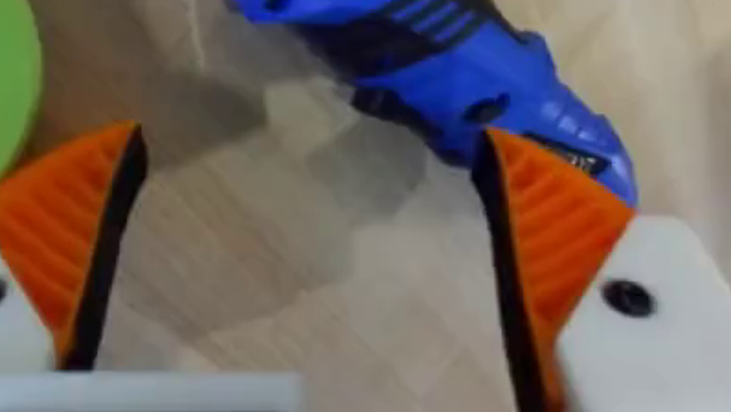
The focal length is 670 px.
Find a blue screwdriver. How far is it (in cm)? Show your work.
Location: (438, 72)
Edges: (403, 122), (495, 8)
Size in the image = √((495 − 403)² + (122 − 8)²) = 146 px
Real size ≈ 4.4 cm
Depth = focal length × real size ÷ size in the image = 670 × 4.4 ÷ 146 = 20.2 cm
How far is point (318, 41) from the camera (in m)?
0.191
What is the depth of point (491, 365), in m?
0.330
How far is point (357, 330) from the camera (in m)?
0.274
